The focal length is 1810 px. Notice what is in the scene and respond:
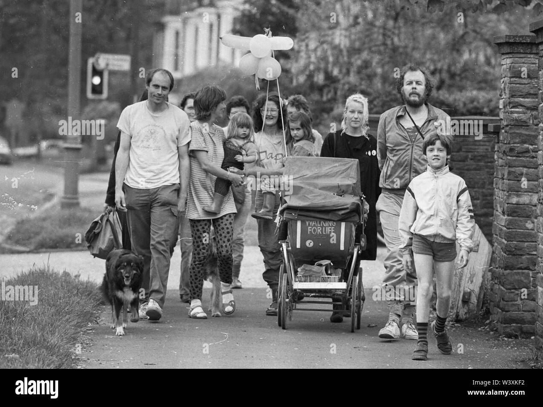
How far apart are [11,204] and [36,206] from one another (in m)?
2.21

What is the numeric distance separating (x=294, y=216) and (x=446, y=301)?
6.62ft

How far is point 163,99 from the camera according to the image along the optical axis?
16.2 m

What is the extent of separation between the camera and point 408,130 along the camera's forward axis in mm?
15501

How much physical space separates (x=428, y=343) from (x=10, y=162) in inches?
2621

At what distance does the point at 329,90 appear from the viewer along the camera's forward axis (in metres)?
36.7

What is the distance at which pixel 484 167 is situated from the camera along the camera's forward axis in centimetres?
2369

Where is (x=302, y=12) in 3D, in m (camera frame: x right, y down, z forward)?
(0.67, -4.07, 38.56)

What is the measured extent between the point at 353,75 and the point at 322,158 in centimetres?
1946

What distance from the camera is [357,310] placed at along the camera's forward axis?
15782 millimetres

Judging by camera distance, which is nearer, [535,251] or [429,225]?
[429,225]

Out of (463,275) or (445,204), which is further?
(463,275)

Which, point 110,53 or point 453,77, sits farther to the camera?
point 110,53

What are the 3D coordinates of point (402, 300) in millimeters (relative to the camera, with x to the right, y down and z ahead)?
(1103, 816, 15306)

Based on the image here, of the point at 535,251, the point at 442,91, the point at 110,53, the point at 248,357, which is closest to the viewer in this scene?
the point at 248,357

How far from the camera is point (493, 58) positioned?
35.5 metres

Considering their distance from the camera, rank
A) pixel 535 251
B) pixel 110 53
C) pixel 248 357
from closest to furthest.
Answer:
pixel 248 357
pixel 535 251
pixel 110 53

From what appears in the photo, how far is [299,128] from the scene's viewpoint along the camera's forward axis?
17.2 m

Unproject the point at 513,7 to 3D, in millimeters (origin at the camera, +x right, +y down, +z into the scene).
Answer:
(2142, -1740, 16064)

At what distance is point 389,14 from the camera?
35.5 meters

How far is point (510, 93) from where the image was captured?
52.8 ft

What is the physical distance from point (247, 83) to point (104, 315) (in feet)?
91.3

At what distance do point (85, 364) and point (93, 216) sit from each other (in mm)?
19607
